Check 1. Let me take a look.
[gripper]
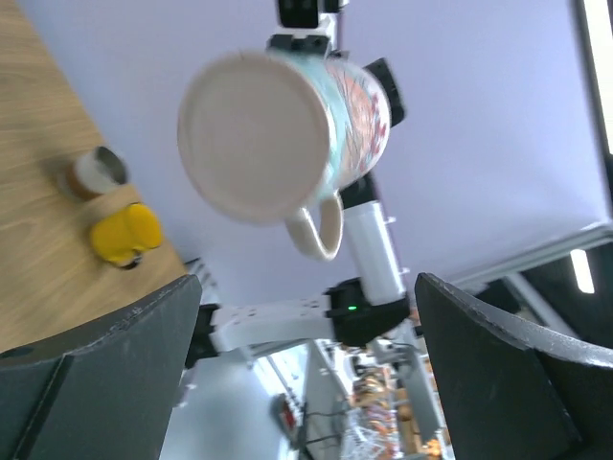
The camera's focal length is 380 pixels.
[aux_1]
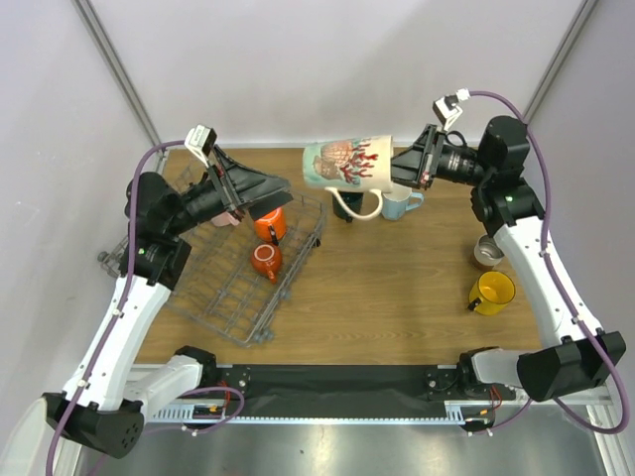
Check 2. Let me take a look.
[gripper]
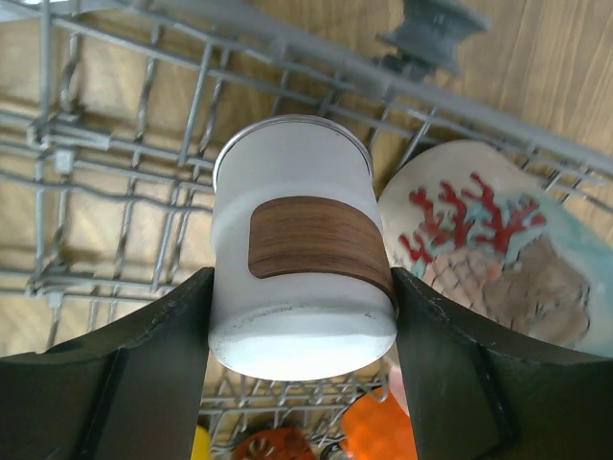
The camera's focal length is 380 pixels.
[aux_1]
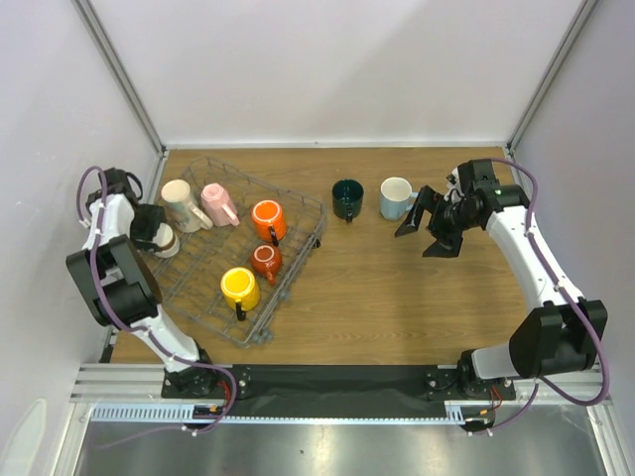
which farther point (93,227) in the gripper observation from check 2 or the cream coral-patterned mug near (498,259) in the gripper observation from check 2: Point (93,227) in the gripper observation from check 2.
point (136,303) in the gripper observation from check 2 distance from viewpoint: 9.1 inches.
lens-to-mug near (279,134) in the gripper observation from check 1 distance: 6.3 inches.
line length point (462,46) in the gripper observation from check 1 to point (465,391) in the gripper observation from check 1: 31.1 inches.
